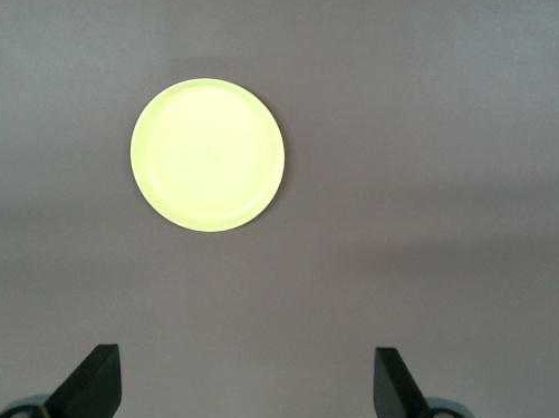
[request] Left/right offset of the yellow plate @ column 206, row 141 with respect to the end effector?
Options: 7 centimeters right | 7 centimeters left
[reply] 7 centimeters left
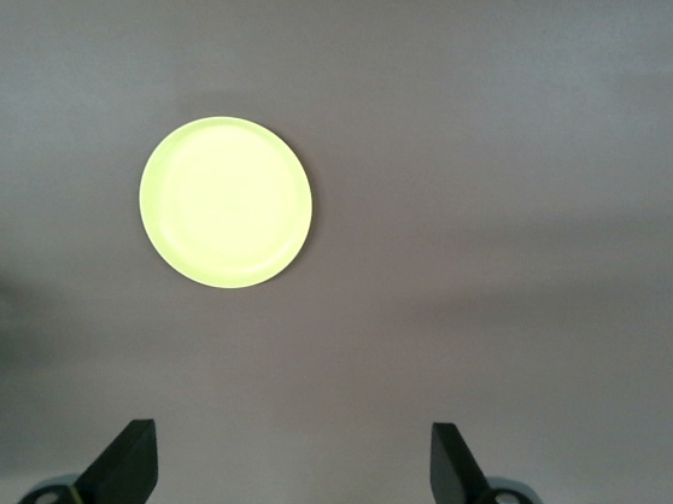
[request] Left/right offset of the yellow plate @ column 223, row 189 with respect to the end effector?
Options: 10 centimeters left | 10 centimeters right
[reply] 10 centimeters left
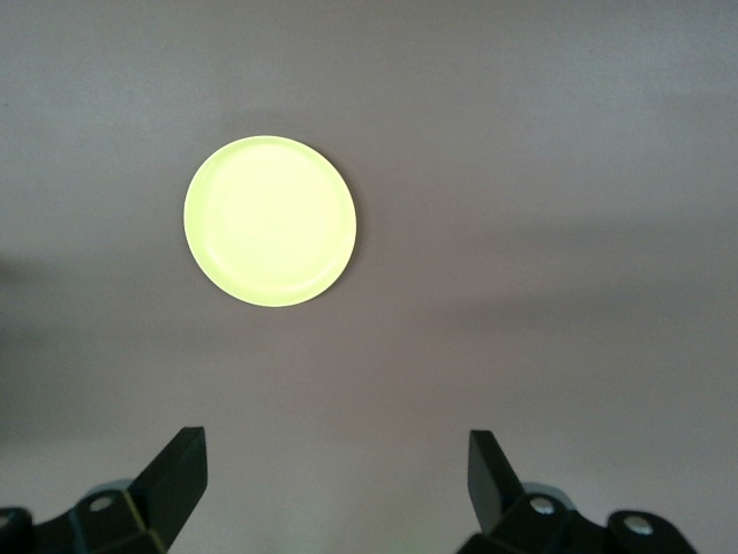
[request] Left/right offset of the yellow plate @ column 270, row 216 with respect to the end effector?
Options: 10 centimeters left | 10 centimeters right
[reply] 10 centimeters left
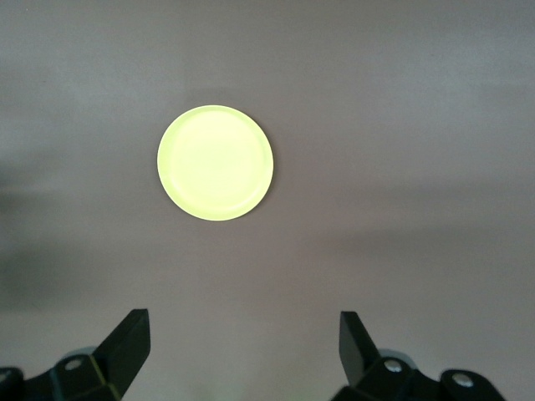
[request] Left/right offset of the yellow plate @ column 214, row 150 with respect to the end effector?
Options: 7 centimeters left | 7 centimeters right
[reply] 7 centimeters left
